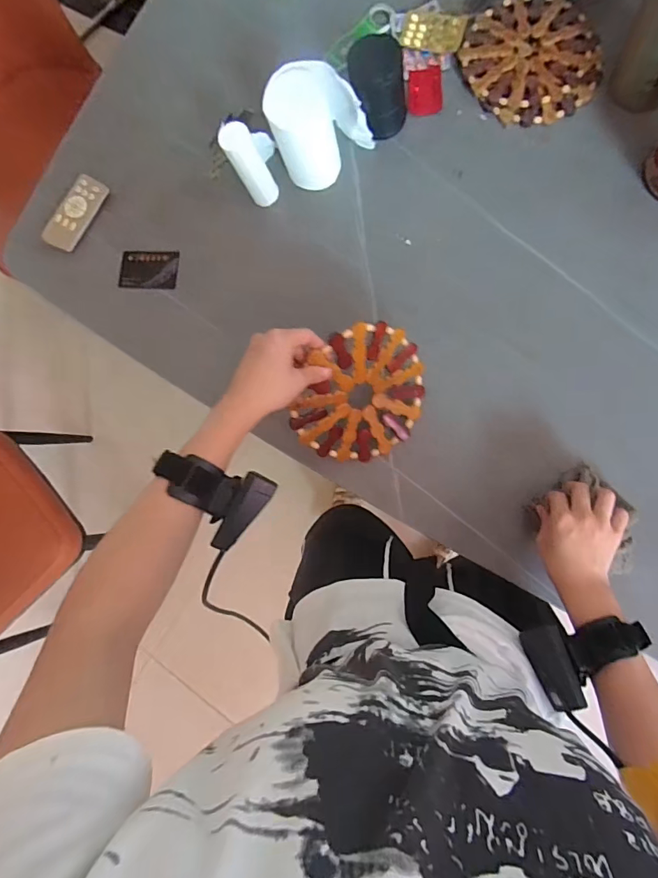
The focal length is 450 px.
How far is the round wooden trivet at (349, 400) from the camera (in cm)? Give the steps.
Opposite edges: (360, 322), (360, 462)
Actual size across the line of sight ≈ 15.4 cm
Apparent size = 462 − 322 = 140 px
Depth = focal length × actual size / apparent size = 450 × 15.4 / 140 = 49.5 cm
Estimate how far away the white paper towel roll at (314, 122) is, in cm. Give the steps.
Opposite edges: (284, 64), (332, 185)
Actual size across the line of sight ≈ 15.6 cm
Apparent size = √((332 − 284)² + (185 − 64)²) = 130 px
Depth = focal length × actual size / apparent size = 450 × 15.6 / 130 = 54.0 cm
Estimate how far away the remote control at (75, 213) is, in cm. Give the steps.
Opposite edges: (98, 180), (53, 248)
Actual size across the line of sight ≈ 10.9 cm
Apparent size = √((98 − 53)² + (248 − 180)²) = 82 px
Depth = focal length × actual size / apparent size = 450 × 10.9 / 82 = 59.8 cm
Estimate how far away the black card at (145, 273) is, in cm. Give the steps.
Opposite edges: (119, 269), (178, 271)
Actual size across the line of sight ≈ 8.0 cm
Apparent size = √((178 − 119)² + (271 − 269)²) = 59 px
Depth = focal length × actual size / apparent size = 450 × 8.0 / 59 = 61.0 cm
